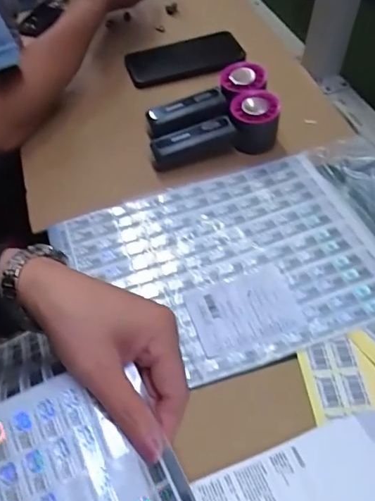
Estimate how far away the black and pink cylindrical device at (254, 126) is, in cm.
55.2
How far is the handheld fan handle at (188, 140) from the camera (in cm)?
55.0
